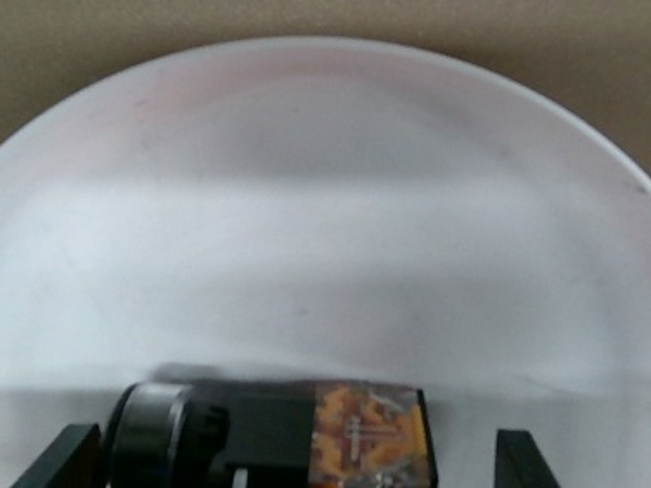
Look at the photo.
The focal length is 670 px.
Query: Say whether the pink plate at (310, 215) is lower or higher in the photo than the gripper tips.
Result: In the photo, the pink plate at (310, 215) appears higher than the gripper tips.
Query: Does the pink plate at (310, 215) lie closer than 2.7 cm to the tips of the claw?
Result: No
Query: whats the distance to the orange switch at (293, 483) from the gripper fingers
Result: The distance separating the orange switch at (293, 483) from the fingertips is 4 cm.
